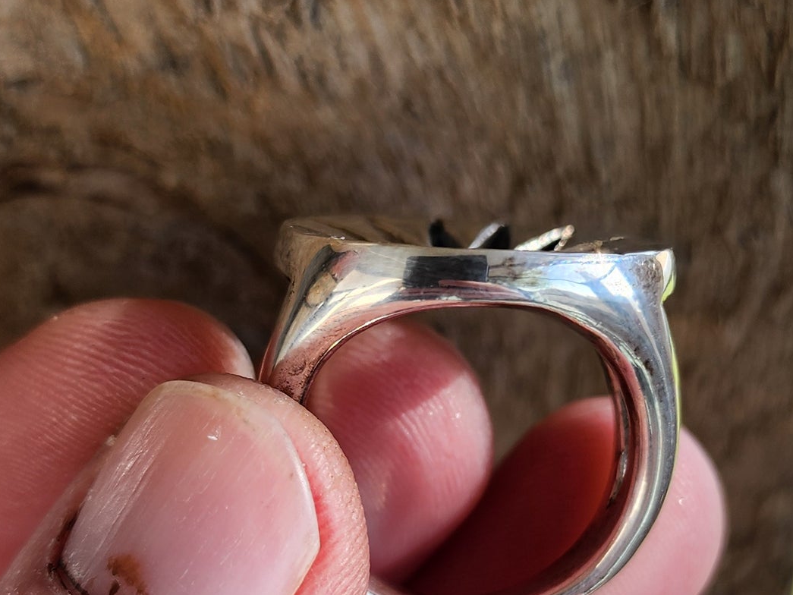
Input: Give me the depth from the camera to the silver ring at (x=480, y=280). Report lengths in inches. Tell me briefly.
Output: The silver ring at (x=480, y=280) sits 4.4 inches from the camera.
